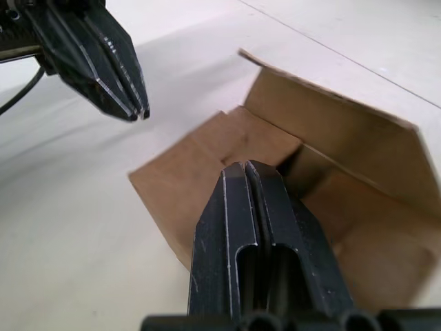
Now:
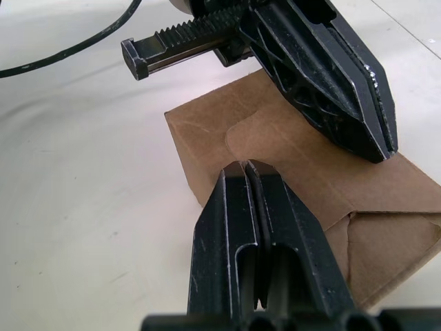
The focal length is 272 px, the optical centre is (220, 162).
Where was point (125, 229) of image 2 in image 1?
[107, 287]
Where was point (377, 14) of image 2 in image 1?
[323, 54]
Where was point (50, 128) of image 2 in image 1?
[33, 199]
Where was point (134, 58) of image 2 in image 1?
moved
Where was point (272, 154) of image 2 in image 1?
hidden
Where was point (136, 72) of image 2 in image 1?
moved
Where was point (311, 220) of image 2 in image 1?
on the gripper
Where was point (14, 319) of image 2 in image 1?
out of view
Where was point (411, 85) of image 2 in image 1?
hidden
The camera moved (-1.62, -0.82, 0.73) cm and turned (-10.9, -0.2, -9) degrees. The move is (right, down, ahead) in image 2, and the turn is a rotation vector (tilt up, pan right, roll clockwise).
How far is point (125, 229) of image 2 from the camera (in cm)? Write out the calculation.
Same point in image 1: (107, 287)
Lens distortion: small
With the camera's turn undone = (107, 287) rotated by (10.9, 0.2, 9) degrees = (102, 211)
Disparity in x = 102 - 125 = -23 px
Pixels from centre = 102 - 220 = -118 px
Depth = (focal length * move right - pixels from centre * move ahead) / disparity = (272 * (-1.62) - (-118) * 0.73) / (-23) = (-440.64 - (-86.14)) / (-23) = -354.5 / (-23) = 15.4 cm
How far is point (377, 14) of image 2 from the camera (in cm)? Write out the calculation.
Same point in image 1: (323, 54)
Lens distortion: small
With the camera's turn undone = (323, 54) rotated by (10.9, 0.2, 9) degrees = (355, 9)
Disparity in x = 355 - 377 = -22 px
Pixels from centre = 355 - 220 = 135 px
Depth = (focal length * move right - pixels from centre * move ahead) / disparity = (272 * (-1.62) - 135 * 0.73) / (-22) = (-440.64 - 98.55) / (-22) = -539.19 / (-22) = 24.5 cm
